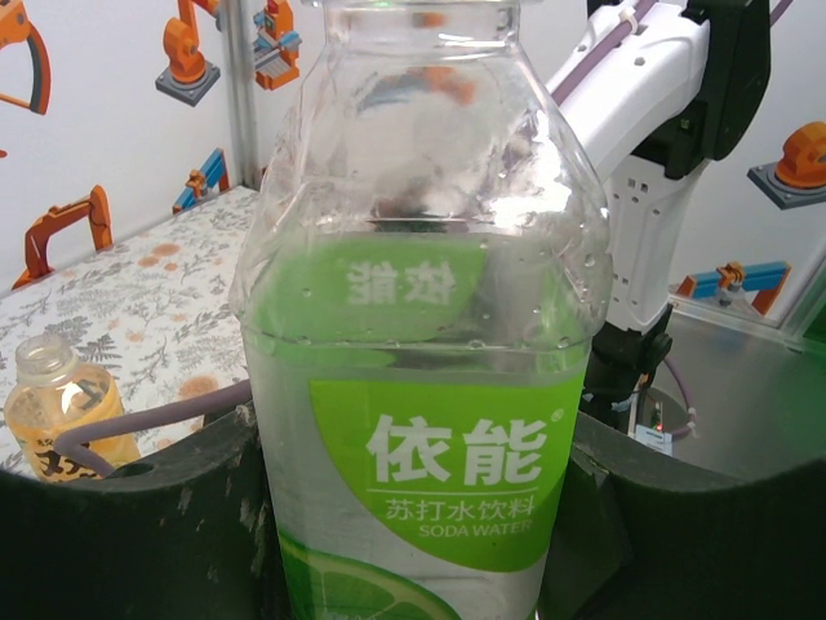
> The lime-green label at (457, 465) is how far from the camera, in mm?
76 mm
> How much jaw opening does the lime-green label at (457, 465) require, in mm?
36 mm
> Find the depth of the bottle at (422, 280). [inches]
2.6 in
